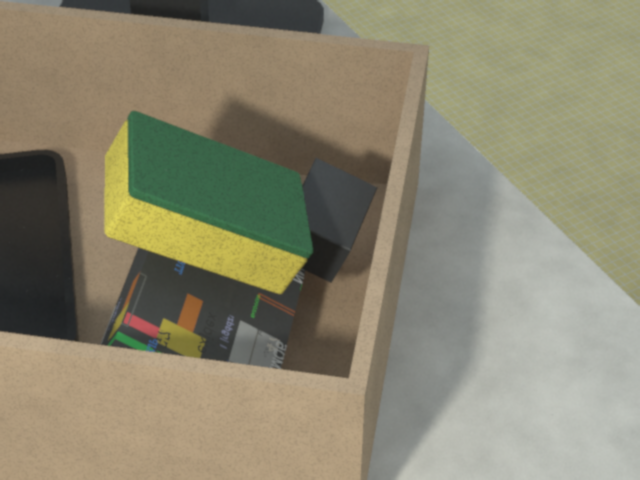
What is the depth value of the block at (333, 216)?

About 30.7 inches.

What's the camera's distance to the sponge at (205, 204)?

27.5 inches.

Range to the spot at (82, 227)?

Around 35.1 inches.

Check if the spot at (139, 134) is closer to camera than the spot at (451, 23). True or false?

true

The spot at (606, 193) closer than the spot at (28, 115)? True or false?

false

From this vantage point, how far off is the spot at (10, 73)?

It's roughly 35.9 inches from the lens.

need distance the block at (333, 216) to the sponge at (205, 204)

About 4.2 inches apart.

